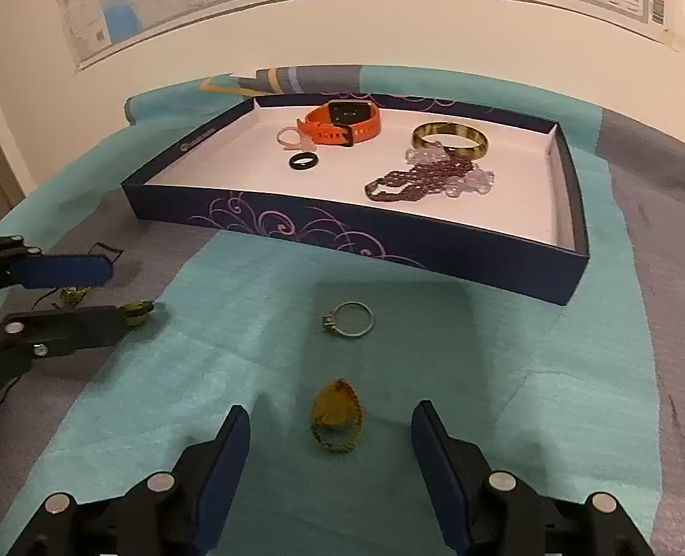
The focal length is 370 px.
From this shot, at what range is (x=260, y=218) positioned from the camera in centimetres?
19.8

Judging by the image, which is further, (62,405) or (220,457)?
(62,405)

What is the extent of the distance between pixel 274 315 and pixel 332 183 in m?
0.117

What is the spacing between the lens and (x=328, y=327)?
0.156 meters

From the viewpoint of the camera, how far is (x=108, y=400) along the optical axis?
0.448ft

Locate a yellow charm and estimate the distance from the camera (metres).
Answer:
(335, 417), 0.118 metres

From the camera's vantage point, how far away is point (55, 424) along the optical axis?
12.6cm

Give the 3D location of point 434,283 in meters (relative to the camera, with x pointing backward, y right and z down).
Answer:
(-0.170, 0.043, 0.002)

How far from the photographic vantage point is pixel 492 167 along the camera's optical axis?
0.246 meters

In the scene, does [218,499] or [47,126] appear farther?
[47,126]

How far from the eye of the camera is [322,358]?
0.476ft

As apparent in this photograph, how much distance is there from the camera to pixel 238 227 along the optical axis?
21.3 cm

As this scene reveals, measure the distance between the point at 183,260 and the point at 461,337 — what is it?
16.0 cm

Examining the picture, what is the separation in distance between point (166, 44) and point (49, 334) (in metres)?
0.534

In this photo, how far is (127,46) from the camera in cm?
45.8

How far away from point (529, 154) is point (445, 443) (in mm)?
263

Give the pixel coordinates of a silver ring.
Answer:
(349, 319)

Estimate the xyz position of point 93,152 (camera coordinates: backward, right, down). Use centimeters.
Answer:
(-43.0, -36.4, -20.1)

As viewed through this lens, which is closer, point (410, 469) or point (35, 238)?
point (410, 469)
